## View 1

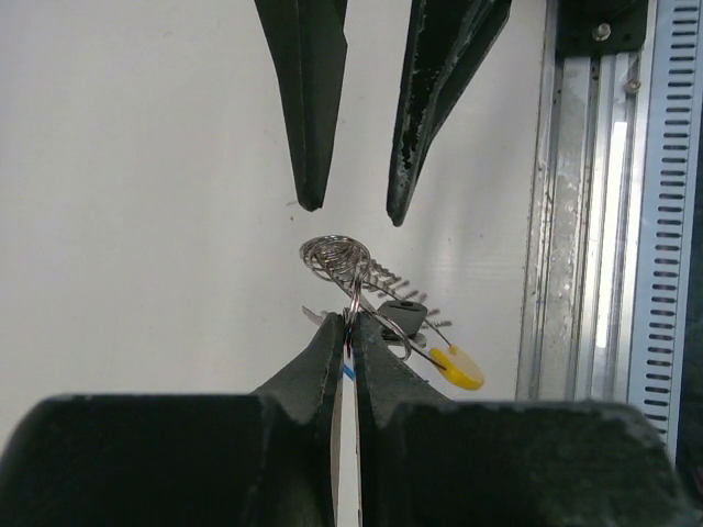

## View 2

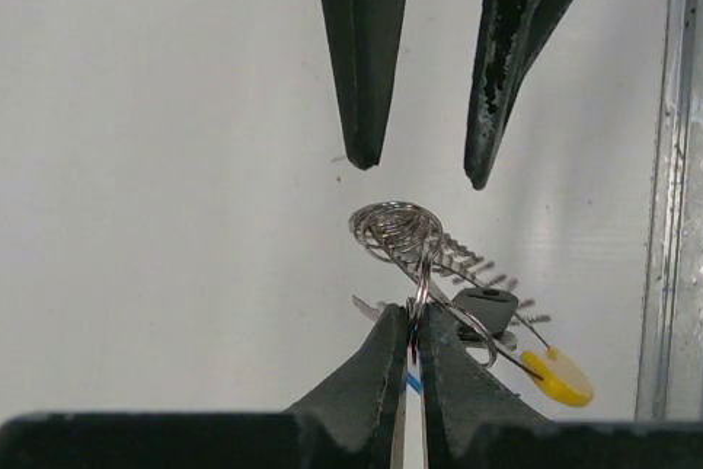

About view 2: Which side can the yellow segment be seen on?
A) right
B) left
A)
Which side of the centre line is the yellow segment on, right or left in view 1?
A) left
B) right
B)
